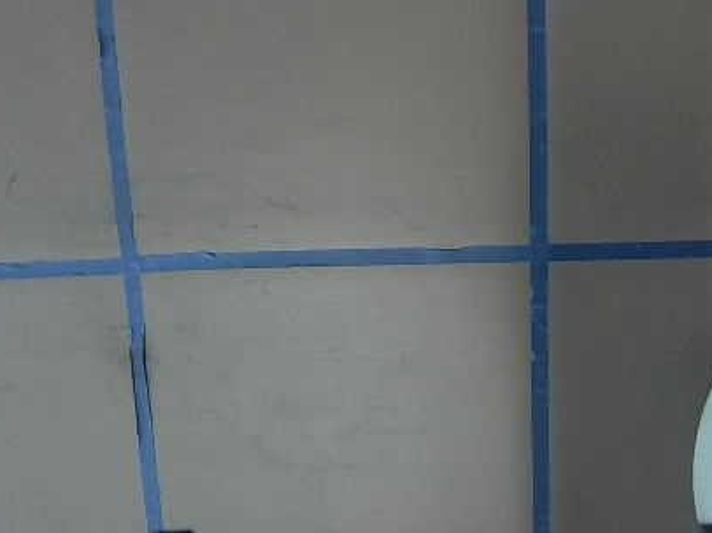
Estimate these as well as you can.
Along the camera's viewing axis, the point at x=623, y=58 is 427 mm out.
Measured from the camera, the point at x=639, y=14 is 421 mm away.
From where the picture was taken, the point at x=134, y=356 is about 499 mm away.
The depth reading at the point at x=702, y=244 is 439 mm.
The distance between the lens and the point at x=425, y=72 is 443 mm.
